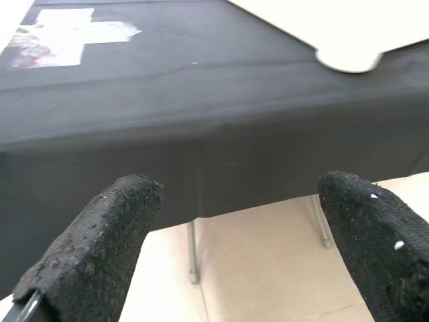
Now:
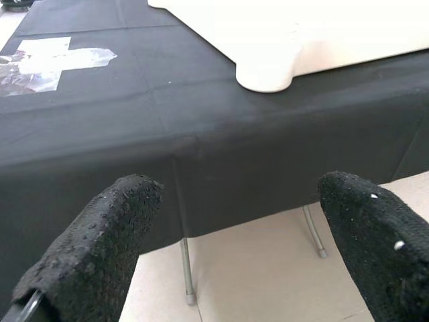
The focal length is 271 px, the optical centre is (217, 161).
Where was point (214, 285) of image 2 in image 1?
[217, 266]
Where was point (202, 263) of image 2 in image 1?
[207, 244]
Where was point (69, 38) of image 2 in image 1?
[92, 10]
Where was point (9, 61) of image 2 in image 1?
[29, 31]
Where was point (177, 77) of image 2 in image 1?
[203, 58]
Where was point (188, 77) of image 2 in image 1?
[214, 58]
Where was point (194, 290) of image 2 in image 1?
[198, 269]
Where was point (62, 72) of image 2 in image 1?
[85, 45]
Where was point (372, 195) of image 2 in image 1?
on the gripper
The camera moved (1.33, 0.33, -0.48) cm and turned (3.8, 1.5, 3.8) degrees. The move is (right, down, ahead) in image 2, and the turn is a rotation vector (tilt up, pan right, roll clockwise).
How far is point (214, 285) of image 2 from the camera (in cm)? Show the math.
Match in image 1: (217, 266)
Lens distortion: small
Corrected for the turn = (217, 266) rotated by (-3.8, -1.5, -3.8) degrees = (218, 287)
Parallax in x = 218 - 214 = 4 px, too small to triangulate
Estimated depth: about 84.3 cm
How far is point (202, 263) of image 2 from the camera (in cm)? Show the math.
Match in image 1: (207, 244)
Lens distortion: small
Corrected for the turn = (207, 244) rotated by (-3.8, -1.5, -3.8) degrees = (206, 265)
Parallax in x = 206 - 202 = 4 px, too small to triangulate
Estimated depth: about 89.7 cm
